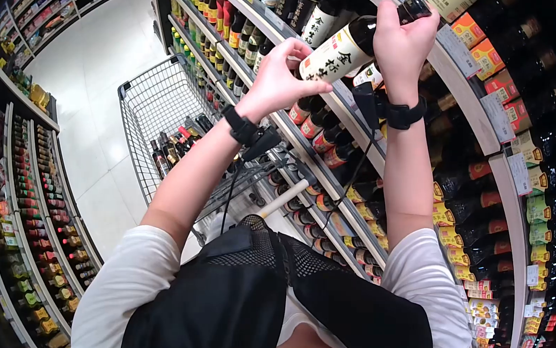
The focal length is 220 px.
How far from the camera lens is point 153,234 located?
242 mm

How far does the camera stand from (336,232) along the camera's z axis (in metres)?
1.080

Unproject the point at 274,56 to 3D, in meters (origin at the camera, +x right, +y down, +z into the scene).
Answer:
(-0.007, -0.175, 0.287)

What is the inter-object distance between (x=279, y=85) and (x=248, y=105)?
0.176ft

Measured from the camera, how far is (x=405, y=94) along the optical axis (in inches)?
8.26

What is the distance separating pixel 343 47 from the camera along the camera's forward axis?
9.64 inches

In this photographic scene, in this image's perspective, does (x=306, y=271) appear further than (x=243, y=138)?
No

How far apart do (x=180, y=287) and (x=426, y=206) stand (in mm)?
362

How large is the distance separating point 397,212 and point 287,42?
0.326 m

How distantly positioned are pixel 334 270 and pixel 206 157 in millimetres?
243

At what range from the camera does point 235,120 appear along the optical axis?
0.994 ft

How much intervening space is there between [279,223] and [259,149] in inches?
53.29

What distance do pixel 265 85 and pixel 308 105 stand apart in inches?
17.67

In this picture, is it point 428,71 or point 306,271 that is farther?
point 428,71

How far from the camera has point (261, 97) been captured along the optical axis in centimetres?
29.6

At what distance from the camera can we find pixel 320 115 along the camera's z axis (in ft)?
2.273

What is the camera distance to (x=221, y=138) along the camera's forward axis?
0.303 m

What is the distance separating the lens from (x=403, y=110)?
22.5 centimetres

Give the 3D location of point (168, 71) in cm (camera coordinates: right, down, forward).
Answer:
(-55.7, -50.9, 90.0)

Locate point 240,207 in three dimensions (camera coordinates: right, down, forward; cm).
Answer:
(-28.5, 24.7, 159.0)
